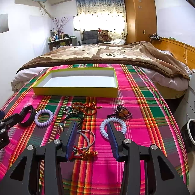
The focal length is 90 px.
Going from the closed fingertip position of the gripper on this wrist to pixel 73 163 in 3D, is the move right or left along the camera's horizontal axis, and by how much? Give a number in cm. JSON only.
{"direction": "left", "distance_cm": 3.0}

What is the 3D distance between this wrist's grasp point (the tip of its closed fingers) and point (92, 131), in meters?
0.05

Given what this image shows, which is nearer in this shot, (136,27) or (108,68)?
(108,68)

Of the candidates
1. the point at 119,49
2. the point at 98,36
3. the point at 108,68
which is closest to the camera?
the point at 108,68

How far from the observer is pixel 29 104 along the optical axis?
23.3 centimetres

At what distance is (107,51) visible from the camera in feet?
3.57

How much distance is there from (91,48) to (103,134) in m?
1.33

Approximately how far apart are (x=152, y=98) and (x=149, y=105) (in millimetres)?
39

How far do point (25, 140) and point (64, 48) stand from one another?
1.70m

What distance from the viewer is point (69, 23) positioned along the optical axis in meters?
2.01

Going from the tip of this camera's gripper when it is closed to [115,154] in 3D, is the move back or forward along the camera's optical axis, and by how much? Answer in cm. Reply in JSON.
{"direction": "back", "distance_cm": 5.6}

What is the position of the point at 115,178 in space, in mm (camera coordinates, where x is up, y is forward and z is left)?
(-123, 100, -30)

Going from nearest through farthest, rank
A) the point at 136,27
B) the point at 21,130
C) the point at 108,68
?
the point at 21,130 → the point at 108,68 → the point at 136,27

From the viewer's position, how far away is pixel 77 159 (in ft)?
0.42

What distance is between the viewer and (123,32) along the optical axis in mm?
2082

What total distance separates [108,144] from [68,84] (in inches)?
9.57

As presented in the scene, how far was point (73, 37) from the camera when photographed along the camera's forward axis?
2.07m

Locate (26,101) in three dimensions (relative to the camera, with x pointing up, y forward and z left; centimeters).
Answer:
(-1.0, 24.9, 24.3)

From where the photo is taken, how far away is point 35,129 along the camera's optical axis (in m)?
0.17

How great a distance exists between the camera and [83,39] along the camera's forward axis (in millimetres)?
2238

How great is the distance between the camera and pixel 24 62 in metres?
1.27

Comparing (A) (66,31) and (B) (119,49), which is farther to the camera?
(A) (66,31)

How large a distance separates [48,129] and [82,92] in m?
0.13

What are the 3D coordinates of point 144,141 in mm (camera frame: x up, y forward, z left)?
(-84, 150, -92)

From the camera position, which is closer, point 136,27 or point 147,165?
point 147,165

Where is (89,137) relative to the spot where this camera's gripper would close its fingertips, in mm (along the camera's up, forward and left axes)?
(-35, 35, 7)

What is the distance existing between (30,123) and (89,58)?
58.6 cm
